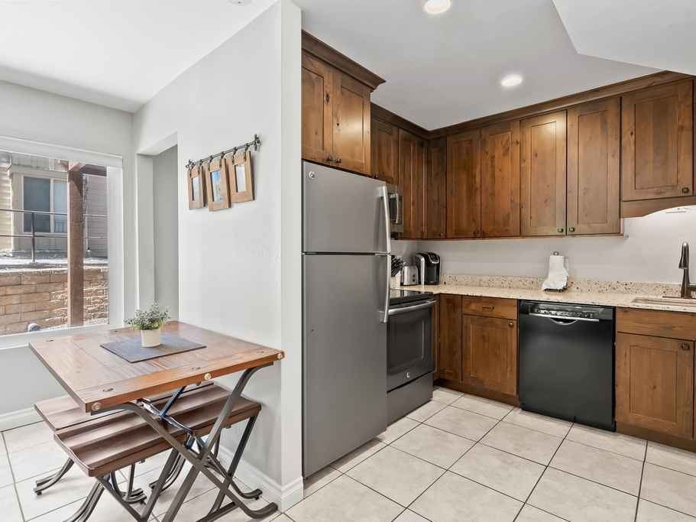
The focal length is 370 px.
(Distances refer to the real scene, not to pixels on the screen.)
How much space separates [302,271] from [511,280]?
2.50 meters

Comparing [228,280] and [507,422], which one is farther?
[507,422]

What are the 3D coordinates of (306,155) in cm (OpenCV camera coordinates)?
(-24, -62, 218)

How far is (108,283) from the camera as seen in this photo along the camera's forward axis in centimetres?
340

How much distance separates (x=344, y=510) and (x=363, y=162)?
210cm

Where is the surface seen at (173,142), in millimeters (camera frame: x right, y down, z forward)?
(-1435, -976, 3068)

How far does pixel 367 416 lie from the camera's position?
8.05 ft

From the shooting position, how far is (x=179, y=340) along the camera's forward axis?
2119 mm

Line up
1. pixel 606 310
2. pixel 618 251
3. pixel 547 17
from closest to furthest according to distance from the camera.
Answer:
pixel 547 17 < pixel 606 310 < pixel 618 251

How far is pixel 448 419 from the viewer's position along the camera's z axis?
289 cm

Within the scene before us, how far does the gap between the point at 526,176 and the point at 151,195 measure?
11.4 feet

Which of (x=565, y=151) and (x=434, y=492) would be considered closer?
(x=434, y=492)

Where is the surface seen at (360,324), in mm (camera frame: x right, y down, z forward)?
(85, 406, 2358)

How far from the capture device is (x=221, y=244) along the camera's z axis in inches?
91.9

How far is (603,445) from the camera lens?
8.07 ft

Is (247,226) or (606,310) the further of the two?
(606,310)

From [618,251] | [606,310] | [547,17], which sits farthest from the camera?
[618,251]

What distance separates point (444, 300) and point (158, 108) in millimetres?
2963

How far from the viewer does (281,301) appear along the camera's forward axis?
1916mm

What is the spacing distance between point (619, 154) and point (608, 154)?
0.07 metres

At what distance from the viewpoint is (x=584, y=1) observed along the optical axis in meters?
1.67

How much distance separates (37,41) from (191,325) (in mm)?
1991

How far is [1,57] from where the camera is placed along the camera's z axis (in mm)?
2478
